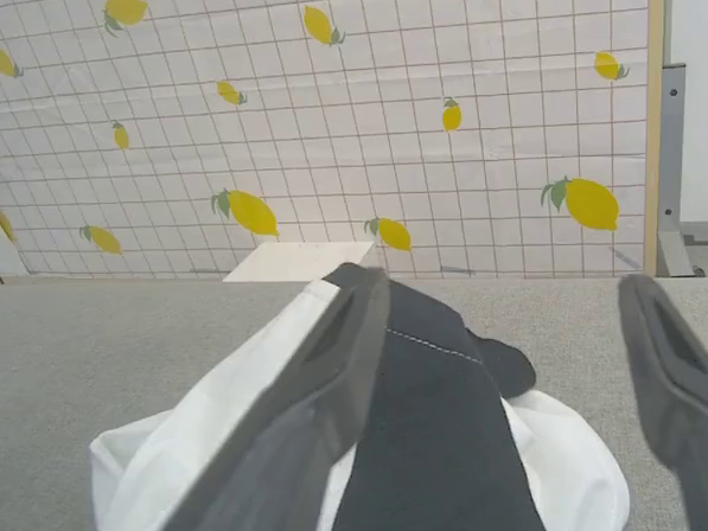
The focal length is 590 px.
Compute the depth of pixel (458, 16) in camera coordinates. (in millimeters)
746
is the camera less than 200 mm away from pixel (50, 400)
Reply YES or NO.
NO
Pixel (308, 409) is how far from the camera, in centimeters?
8.2
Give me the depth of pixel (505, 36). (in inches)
28.9
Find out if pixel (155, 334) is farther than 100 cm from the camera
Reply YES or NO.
NO
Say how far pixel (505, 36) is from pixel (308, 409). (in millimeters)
755
